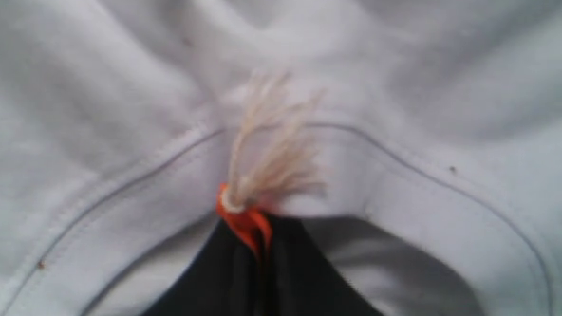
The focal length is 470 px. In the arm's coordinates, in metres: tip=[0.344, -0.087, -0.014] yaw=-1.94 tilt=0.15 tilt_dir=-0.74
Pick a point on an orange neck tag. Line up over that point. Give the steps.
Orange neck tag: pixel (244, 222)
Going straight down, the gripper lands at: (261, 222)
Offset right in the image ≈ -0.004 m
Offset up in the image ≈ 0.011 m
Image right, in the arm's axes = (cos(yaw), sin(yaw)) = (cos(-1.94), sin(-1.94)) = (-0.361, -0.933)
Image up, in the arm's axes = (-sin(yaw), cos(yaw)) = (0.933, -0.361)
Move = offset right × image right + offset up × image up = -0.004 × (-0.361, -0.933) + 0.011 × (0.933, -0.361) = (0.012, 0.000) m
New position = tip + move = (0.344, -0.087) + (0.012, 0.000) = (0.356, -0.087) m
Distance to move = √(0.012² + 0.000²) = 0.012 m
Lined up before moving (within 0.02 m)? 0.012 < 0.02, so yes
